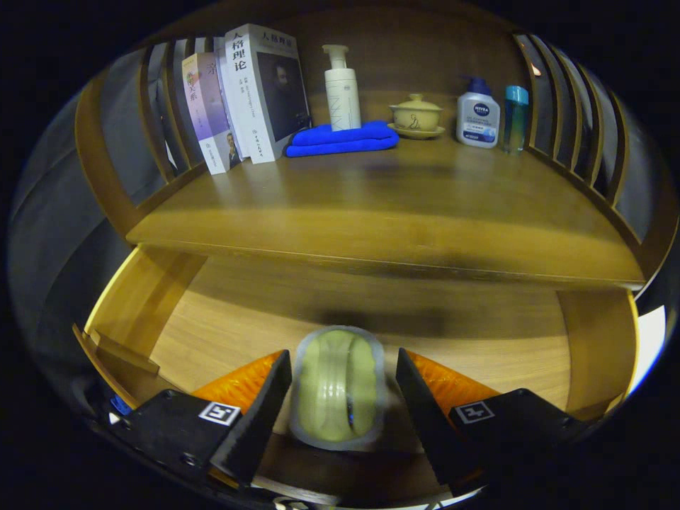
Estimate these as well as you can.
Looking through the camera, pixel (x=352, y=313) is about 0.216 m away.
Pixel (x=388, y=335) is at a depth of 0.195 m.
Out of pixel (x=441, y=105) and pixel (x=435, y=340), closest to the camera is pixel (x=435, y=340).
